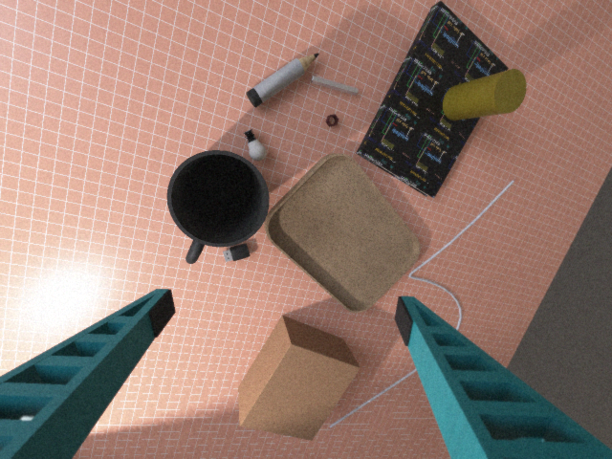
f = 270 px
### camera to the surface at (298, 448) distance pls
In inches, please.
18.2 inches

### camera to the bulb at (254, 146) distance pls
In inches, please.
11.7 inches

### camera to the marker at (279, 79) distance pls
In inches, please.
11.3 inches

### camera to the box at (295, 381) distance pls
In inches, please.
13.5 inches

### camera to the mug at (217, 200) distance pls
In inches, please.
12.4 inches

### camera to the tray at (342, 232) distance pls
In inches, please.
14.6 inches

